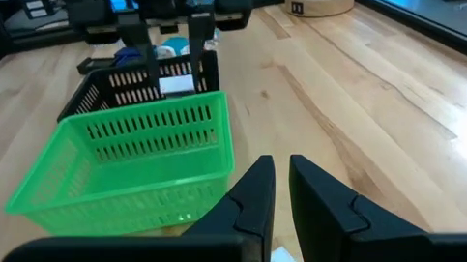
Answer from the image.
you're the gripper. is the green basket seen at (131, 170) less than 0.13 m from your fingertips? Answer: No
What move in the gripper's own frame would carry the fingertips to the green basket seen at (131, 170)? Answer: 0.133 m to the left, 0.098 m down, 0.171 m forward
